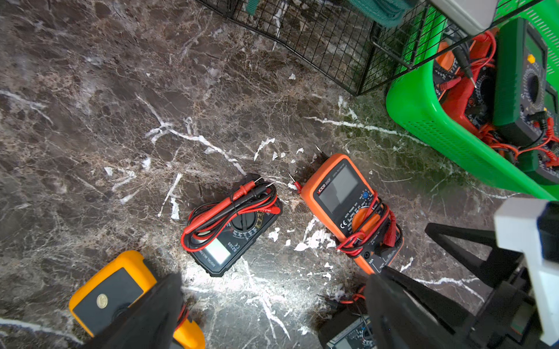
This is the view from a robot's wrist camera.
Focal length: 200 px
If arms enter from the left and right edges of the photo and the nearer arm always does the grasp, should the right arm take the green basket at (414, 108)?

Yes.

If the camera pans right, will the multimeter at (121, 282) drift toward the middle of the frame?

No.

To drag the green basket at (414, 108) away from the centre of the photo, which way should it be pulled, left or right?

Right.

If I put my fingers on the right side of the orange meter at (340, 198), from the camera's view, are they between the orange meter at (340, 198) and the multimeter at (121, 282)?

No.

